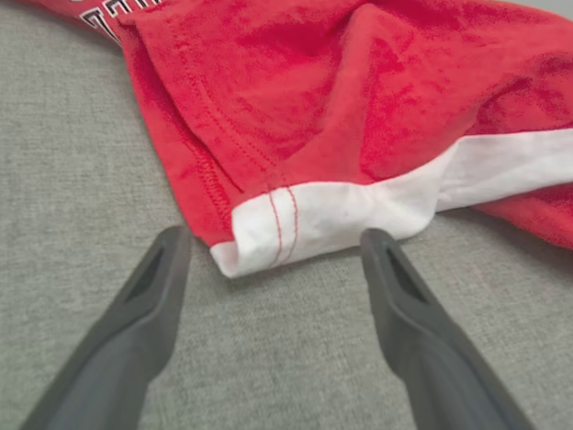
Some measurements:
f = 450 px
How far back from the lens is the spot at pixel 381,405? Along the camera's viewing axis, the spot at pixel 381,405 is 13 cm out.
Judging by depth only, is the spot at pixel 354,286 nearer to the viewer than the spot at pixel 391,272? No
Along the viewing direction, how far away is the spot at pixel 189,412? The spot at pixel 189,412 lies at roughly 11 cm from the camera.
